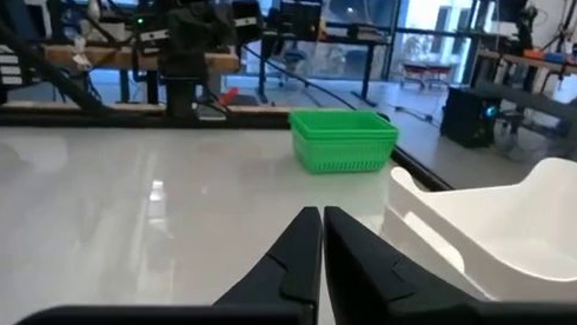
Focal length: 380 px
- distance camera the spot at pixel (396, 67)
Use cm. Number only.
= 464.8
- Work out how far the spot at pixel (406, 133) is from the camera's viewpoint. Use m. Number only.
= 3.765
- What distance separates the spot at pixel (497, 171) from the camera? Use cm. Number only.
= 297.0
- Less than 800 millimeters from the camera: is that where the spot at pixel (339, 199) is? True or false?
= True
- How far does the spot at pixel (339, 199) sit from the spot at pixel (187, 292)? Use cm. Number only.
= 24.8
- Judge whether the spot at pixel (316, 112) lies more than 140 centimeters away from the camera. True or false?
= False
